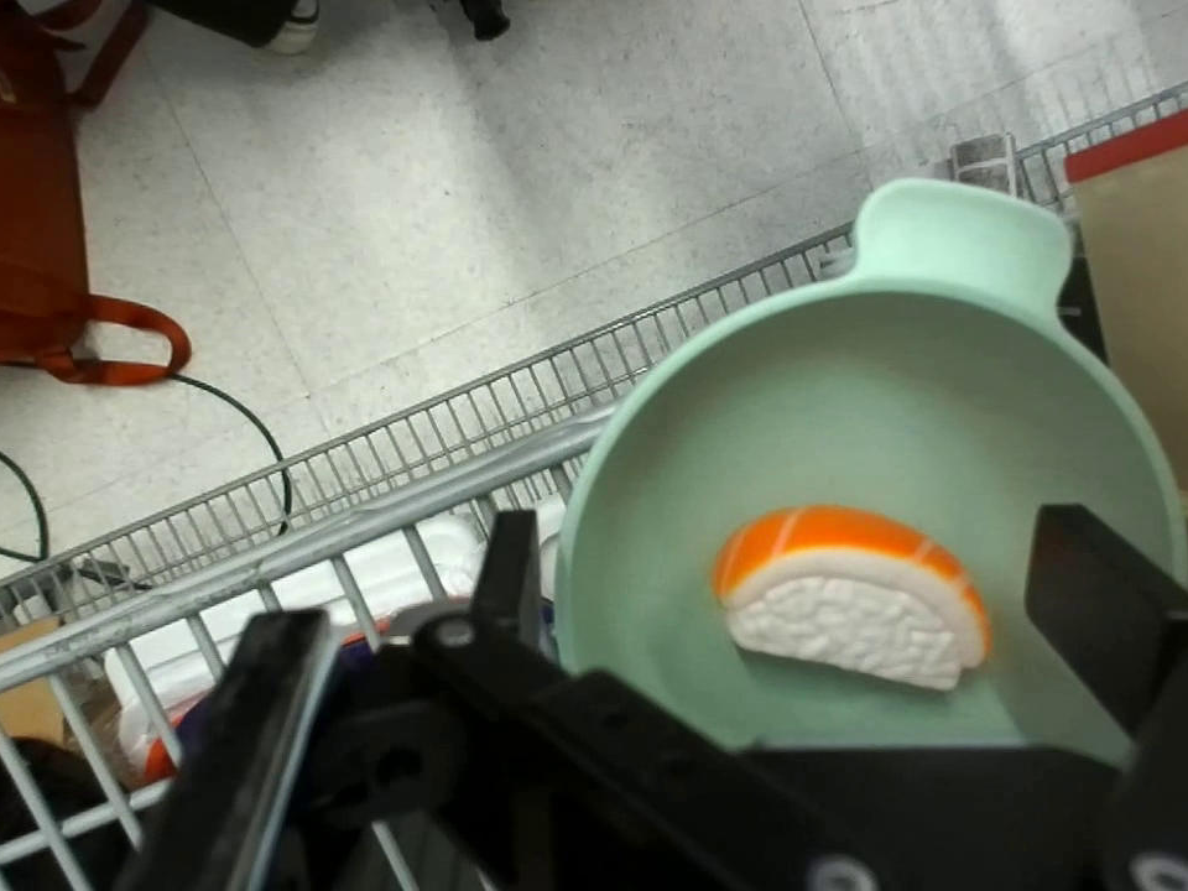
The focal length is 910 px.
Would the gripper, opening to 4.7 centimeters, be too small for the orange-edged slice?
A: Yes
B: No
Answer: B
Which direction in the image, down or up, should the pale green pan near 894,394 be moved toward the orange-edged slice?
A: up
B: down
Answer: B
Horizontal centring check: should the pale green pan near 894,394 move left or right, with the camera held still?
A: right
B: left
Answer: B
